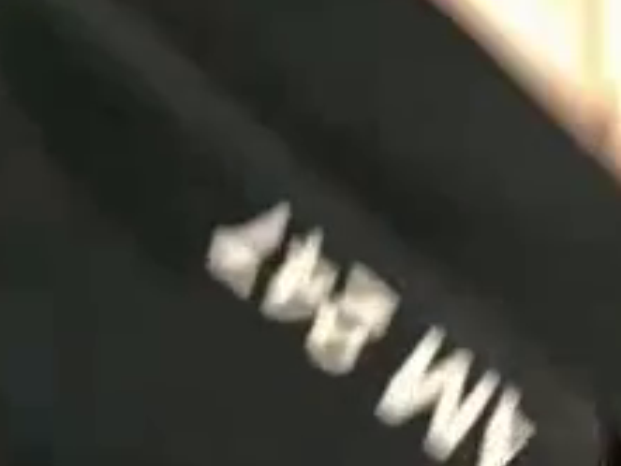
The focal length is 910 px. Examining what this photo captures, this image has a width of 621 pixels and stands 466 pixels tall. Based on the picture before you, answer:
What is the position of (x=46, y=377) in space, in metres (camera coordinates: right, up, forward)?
(-0.093, -0.053, 0.356)

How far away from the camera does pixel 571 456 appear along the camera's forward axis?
0.08 metres

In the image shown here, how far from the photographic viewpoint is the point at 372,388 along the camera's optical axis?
36.7 centimetres

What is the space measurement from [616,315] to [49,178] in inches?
9.63

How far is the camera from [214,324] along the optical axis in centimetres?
37.1

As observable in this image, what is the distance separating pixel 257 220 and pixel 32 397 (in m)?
0.11

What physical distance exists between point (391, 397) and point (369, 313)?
0.120 feet

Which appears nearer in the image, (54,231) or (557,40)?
(54,231)

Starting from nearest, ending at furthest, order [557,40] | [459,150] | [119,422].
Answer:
1. [119,422]
2. [459,150]
3. [557,40]

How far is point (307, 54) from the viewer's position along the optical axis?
47.0cm

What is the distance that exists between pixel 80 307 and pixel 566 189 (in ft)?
0.76

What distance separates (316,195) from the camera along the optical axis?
397mm

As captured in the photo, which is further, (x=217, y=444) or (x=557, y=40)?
(x=557, y=40)

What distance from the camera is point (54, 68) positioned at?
39.9 cm

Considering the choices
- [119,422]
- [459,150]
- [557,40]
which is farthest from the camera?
[557,40]

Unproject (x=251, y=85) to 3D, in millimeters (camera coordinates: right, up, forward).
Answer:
(-25, 70, 451)

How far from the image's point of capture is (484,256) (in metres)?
0.42

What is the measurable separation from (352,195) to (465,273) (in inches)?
2.44

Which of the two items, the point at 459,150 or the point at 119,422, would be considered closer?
the point at 119,422

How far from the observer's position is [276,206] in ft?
1.28

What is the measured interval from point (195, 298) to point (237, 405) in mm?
46

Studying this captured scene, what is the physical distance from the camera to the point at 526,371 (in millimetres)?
373

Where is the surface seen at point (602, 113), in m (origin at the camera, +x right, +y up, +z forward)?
(0.187, 0.077, 0.564)
